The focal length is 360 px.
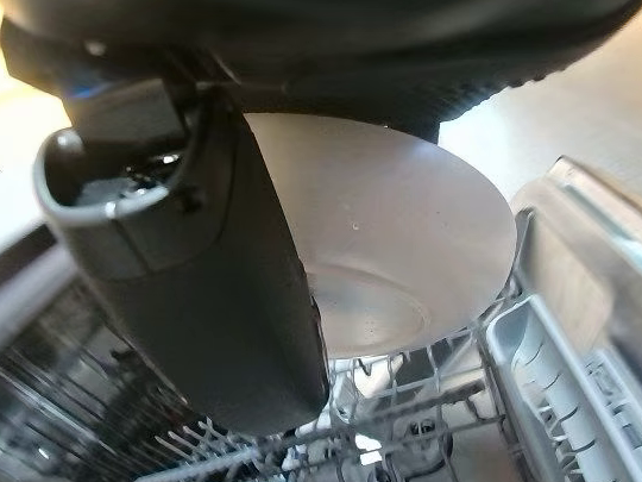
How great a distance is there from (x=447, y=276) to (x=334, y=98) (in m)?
0.081

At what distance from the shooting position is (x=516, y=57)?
0.187 ft

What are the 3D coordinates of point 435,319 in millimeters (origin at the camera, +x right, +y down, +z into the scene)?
(46, 32, 145)

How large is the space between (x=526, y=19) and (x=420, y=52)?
0.049ft

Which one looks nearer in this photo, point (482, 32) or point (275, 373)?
point (482, 32)

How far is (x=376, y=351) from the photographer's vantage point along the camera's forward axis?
0.520ft

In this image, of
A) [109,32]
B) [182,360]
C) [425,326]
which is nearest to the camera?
[109,32]

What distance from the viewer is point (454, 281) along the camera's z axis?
12.9cm

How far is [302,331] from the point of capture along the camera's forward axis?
77mm

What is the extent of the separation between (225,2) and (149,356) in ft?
0.192

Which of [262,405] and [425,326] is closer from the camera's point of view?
[262,405]

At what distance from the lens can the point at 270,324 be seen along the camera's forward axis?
67mm

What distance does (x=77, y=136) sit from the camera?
2.14 inches

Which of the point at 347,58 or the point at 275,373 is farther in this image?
the point at 275,373

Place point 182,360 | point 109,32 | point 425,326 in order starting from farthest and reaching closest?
point 425,326 > point 182,360 > point 109,32

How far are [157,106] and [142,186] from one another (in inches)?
0.43

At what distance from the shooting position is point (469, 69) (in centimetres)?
5.8

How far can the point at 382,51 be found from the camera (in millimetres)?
53

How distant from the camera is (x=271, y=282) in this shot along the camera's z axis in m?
0.065

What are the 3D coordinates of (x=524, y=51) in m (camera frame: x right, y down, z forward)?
(0.031, -0.028, 0.056)

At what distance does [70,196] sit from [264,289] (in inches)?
1.28

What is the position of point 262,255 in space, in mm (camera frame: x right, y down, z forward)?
(-10, 3, 61)

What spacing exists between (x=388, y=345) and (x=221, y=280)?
0.115 meters
